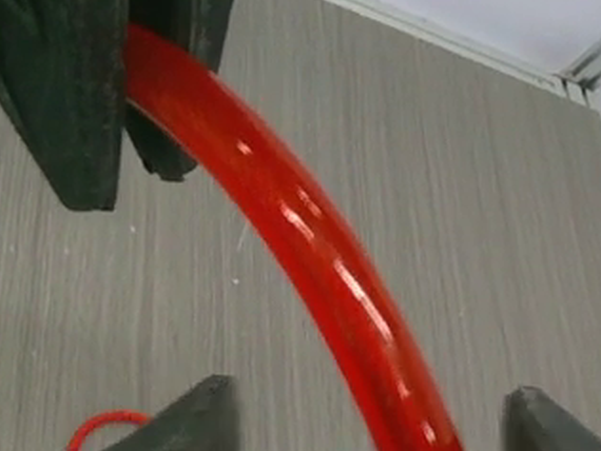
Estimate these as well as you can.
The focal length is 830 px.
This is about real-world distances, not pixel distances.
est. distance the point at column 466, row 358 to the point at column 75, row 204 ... 49 cm
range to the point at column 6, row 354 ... 46 cm
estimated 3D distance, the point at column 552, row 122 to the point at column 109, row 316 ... 51 cm
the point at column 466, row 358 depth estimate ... 61 cm
